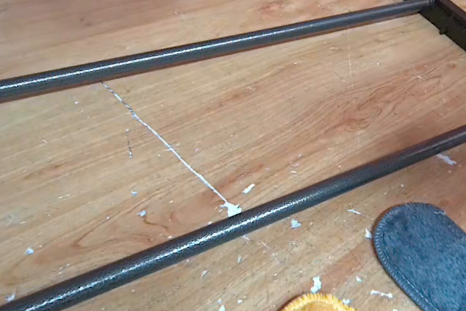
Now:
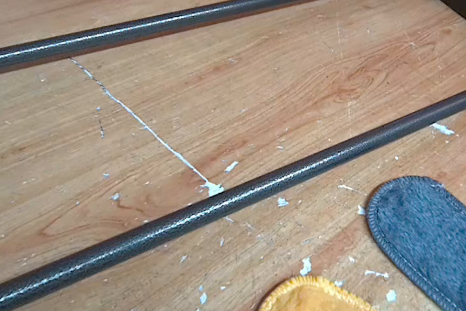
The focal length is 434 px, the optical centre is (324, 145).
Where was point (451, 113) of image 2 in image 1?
[454, 144]
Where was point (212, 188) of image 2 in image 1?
[230, 208]
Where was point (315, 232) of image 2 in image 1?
[325, 252]
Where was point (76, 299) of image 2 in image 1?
[106, 307]
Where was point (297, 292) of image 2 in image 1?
[308, 308]
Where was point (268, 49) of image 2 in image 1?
[284, 79]
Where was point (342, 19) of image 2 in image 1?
[353, 52]
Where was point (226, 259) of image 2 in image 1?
[243, 275]
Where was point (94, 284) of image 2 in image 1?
[123, 293]
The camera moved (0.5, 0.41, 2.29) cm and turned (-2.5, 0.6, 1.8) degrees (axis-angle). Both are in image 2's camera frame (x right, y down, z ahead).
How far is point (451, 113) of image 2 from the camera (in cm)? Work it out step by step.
Same point in image 1: (454, 144)
Lens distortion: small
Without the rotation = (454, 144) rotated by (2.5, -0.6, -1.8) degrees = (449, 121)
Disparity in y = 121 - 113 = 8 px, too small to triangulate
Estimated depth ≈ 34.3 cm
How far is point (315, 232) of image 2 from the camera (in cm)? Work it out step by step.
Same point in image 1: (325, 252)
Lens distortion: small, but non-square pixels can throw off triangulation
Estimated depth ≈ 26.2 cm
